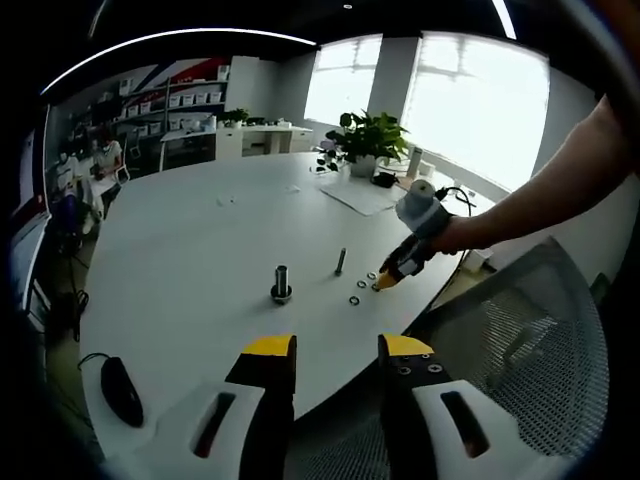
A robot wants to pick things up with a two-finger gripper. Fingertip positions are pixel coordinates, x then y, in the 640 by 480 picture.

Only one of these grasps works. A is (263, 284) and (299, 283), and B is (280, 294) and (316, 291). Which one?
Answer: A

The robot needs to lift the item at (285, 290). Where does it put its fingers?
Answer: [[264, 282], [298, 284]]

